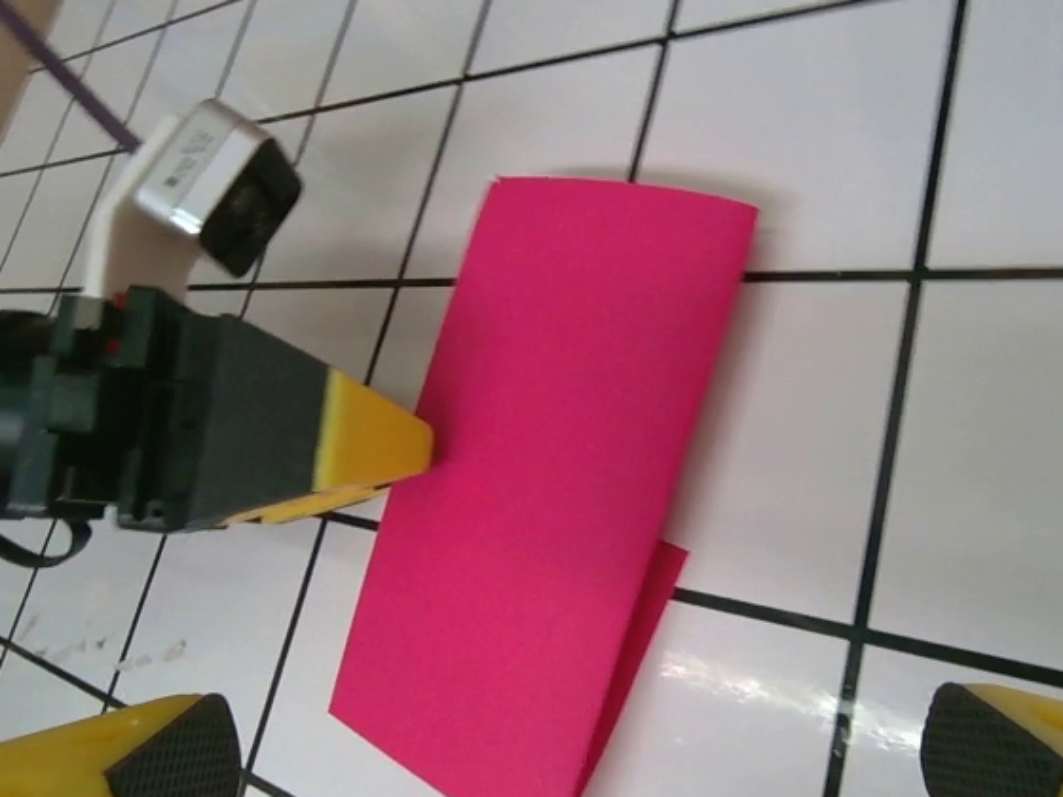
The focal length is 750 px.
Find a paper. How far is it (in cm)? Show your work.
Location: (522, 570)
Edges: (452, 795), (642, 186)
Apparent size = sqrt((642 - 452)**2 + (795 - 186)**2) = 638 px
Actual size ~ 19.3 cm
Depth = focal length * actual size / apparent size = 750 * 19.3 / 638 = 22.7 cm
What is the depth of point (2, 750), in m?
0.075
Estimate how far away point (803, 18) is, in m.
0.251
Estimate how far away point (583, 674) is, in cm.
20.7
